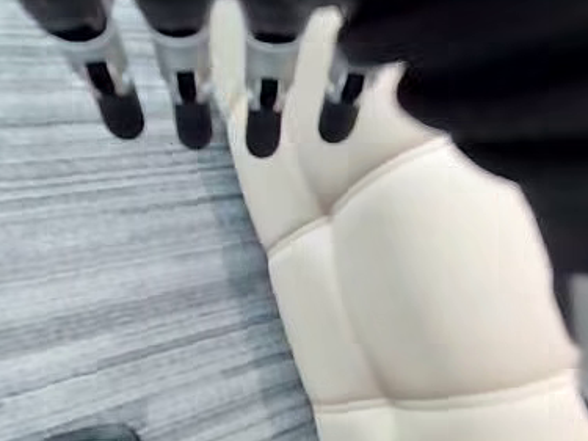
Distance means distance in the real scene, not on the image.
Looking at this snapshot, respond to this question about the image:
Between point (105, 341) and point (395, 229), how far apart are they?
13.88 inches

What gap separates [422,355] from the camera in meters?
0.367

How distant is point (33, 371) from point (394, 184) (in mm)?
415

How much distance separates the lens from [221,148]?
0.662 meters

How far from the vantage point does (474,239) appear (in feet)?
1.124

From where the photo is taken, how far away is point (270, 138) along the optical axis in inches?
6.25

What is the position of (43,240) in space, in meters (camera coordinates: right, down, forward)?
(-0.290, 0.024, 0.523)

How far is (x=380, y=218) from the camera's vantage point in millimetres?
385

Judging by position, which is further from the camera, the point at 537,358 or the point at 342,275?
the point at 342,275

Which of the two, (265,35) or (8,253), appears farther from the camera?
(8,253)

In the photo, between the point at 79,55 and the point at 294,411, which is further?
the point at 294,411

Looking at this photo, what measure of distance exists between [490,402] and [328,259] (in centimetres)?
18.2

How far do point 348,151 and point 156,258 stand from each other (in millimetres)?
295

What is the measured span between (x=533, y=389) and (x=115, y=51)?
12.78 inches

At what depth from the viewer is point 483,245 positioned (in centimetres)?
34.1

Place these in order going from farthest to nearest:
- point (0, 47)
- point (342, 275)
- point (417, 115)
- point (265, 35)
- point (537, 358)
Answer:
point (0, 47), point (342, 275), point (537, 358), point (265, 35), point (417, 115)

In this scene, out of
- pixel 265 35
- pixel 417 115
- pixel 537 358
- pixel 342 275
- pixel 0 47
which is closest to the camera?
pixel 417 115

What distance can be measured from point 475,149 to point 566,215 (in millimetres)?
21

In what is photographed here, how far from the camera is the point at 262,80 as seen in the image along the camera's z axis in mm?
131

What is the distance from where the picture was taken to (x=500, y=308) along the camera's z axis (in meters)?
0.332

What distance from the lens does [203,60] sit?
111 millimetres

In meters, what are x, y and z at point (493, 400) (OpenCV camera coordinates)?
(0.135, 0.124, 0.331)

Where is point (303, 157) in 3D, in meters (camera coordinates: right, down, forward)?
(0.008, -0.061, 0.462)
